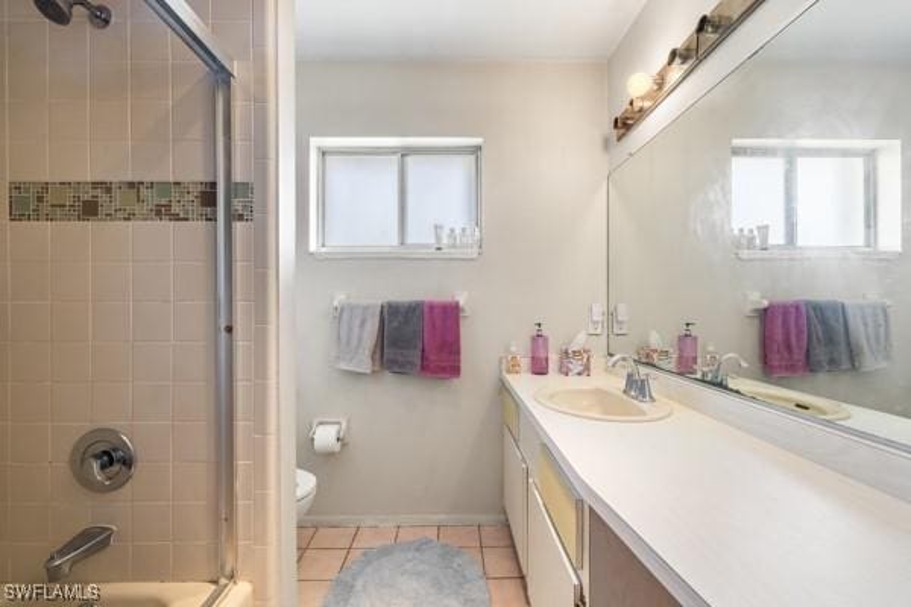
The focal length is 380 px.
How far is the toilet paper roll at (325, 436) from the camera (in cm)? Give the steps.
Edges: (327, 422), (327, 454)
Real size: about 16.0 cm
Size in the image = 454 - 422 = 32 px
Depth = focal length * real size / size in the image = 380 * 16.0 / 32 = 190.0 cm
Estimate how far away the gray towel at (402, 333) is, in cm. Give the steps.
Edges: (403, 301), (401, 374)
Real size: about 37.7 cm
Size in the image = sqrt((403 - 401)^2 + (374 - 301)^2) = 73 px
Depth = focal length * real size / size in the image = 380 * 37.7 / 73 = 196.2 cm
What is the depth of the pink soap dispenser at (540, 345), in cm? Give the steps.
Edges: (539, 322), (539, 375)
Real size: about 27.7 cm
Size in the image = 375 - 322 = 53 px
Depth = focal length * real size / size in the image = 380 * 27.7 / 53 = 198.6 cm
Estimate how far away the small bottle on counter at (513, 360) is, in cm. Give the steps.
Edges: (514, 342), (514, 373)
Real size: about 16.4 cm
Size in the image = 373 - 342 = 31 px
Depth = focal length * real size / size in the image = 380 * 16.4 / 31 = 201.0 cm
